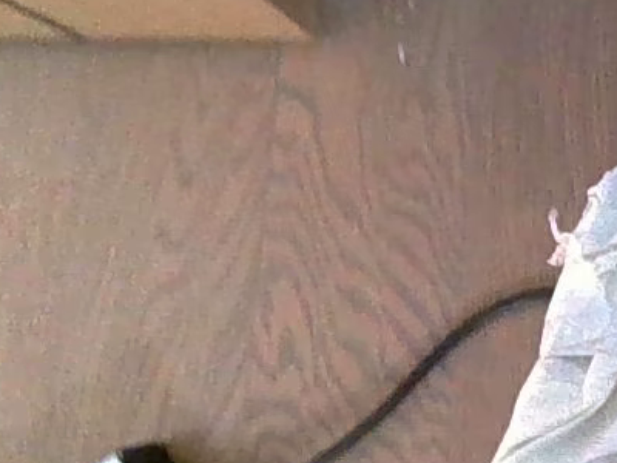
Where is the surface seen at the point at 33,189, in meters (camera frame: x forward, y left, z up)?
(0.739, 0.176, 0.029)

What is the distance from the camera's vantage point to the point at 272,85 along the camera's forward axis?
686mm

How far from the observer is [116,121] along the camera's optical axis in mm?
722

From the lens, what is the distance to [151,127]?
2.338 ft

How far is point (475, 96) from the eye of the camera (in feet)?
2.097

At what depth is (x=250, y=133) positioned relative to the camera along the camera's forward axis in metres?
0.689

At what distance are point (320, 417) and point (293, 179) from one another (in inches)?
6.07

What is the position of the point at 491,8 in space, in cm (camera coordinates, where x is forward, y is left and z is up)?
(64.1, -11.8, 14.5)

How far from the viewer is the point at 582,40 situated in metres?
0.620

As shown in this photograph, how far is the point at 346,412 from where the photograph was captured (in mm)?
652

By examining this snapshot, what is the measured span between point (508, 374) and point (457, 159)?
0.140 metres

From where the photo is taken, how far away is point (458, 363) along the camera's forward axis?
629mm

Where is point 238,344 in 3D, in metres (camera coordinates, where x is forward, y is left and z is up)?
(0.680, 0.041, -0.073)

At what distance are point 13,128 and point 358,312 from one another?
272 millimetres

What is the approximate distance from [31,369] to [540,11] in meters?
0.411

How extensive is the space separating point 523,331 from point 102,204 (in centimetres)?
29.5

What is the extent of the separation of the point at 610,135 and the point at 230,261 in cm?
26.0

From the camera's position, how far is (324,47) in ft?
2.214
